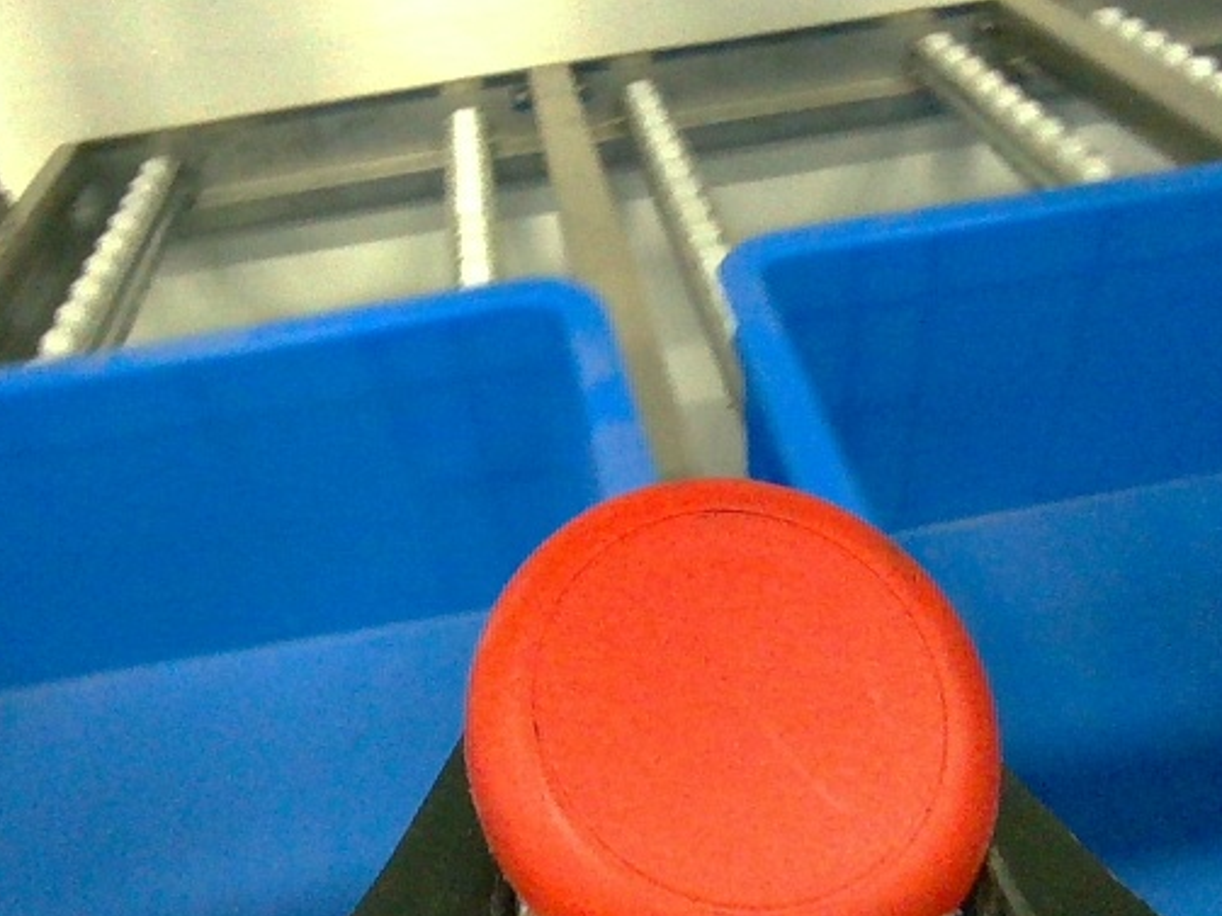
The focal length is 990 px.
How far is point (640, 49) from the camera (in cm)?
91.2
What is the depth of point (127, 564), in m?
0.388
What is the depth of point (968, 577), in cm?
42.3
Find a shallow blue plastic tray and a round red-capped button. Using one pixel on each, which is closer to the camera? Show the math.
Shallow blue plastic tray: at (185, 766), depth ~ 39.5 cm
Round red-capped button: at (730, 739), depth ~ 6.2 cm
Comparison: 6.2 < 39.5
Closer to the camera: round red-capped button
